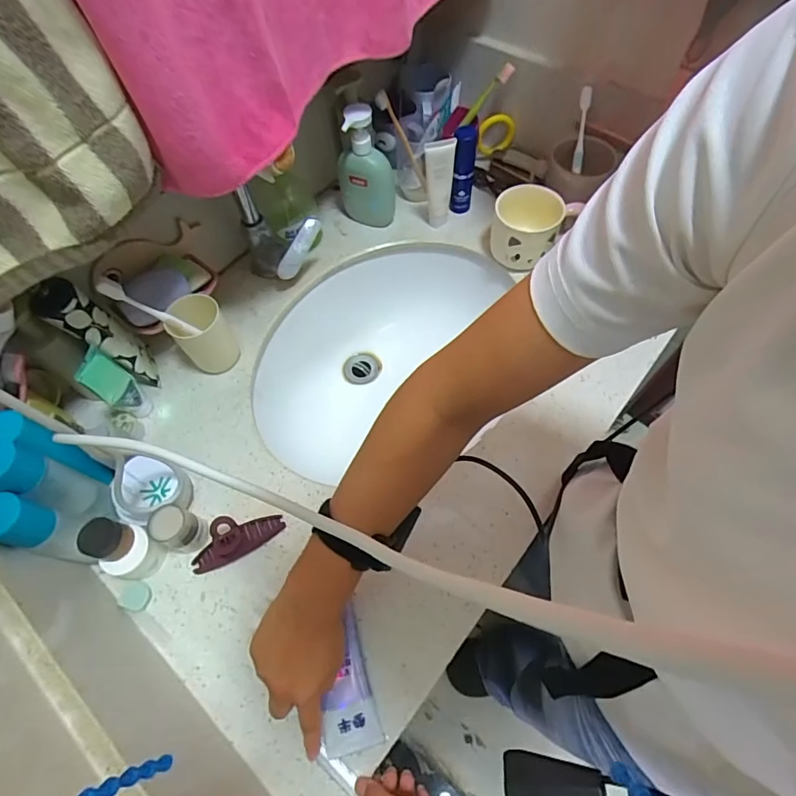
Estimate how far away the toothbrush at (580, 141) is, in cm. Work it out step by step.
Edge pixels: (587, 85), (575, 174)
True size across the view ≈ 12.9 cm
Size in pixels = √((587 - 575)² + (174 - 85)²) = 90 px
Focal length ≈ 460 px
Distance from the camera = focal length · true size / size in pixels = 460 · 12.9 / 90 = 65.9 cm
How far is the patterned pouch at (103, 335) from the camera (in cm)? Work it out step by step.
Edge pixels: (29, 296), (159, 378)
True size across the view ≈ 18.1 cm
Size in pixels = √((159 - 29)² + (378 - 296)²) = 154 px
Distance from the camera = focal length · true size / size in pixels = 460 · 18.1 / 154 = 54.1 cm
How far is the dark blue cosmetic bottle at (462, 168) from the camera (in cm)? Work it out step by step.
Edge pixels: (467, 125), (460, 214)
True size across the view ≈ 13.5 cm
Size in pixels = √((467 - 460)² + (214 - 125)²) = 89 px
Distance from the camera = focal length · true size / size in pixels = 460 · 13.5 / 89 = 69.8 cm
